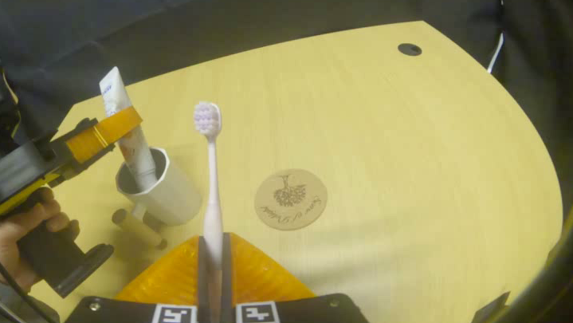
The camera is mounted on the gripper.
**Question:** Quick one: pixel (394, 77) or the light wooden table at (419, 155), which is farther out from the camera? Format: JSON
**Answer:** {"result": "pixel (394, 77)"}

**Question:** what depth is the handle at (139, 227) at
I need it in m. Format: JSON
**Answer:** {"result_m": 0.238}

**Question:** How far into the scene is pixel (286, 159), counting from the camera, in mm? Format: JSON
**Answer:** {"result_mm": 388}

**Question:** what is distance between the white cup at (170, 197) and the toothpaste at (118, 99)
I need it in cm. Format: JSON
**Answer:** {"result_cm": 14.2}

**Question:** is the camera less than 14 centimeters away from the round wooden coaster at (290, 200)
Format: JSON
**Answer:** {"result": false}

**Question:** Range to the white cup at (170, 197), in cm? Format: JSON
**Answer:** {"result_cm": 27.7}

